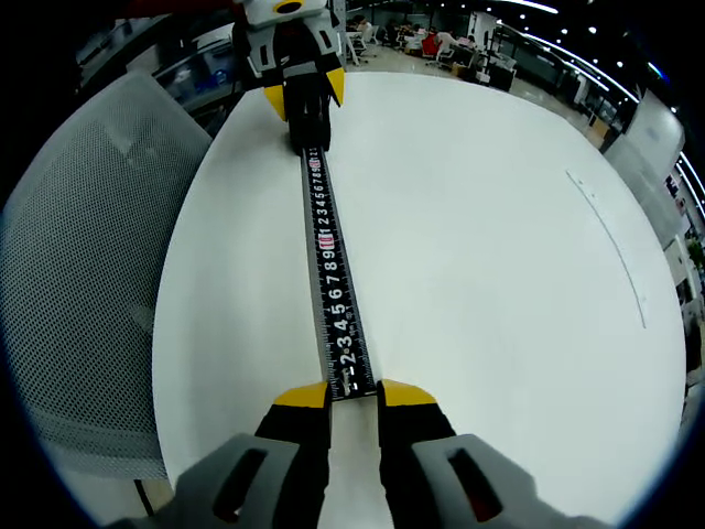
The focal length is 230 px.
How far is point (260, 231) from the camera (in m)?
0.182
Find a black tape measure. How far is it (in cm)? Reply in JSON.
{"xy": [342, 336], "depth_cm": 13.0}
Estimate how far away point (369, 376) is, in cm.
11.8
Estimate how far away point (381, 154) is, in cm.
23.3
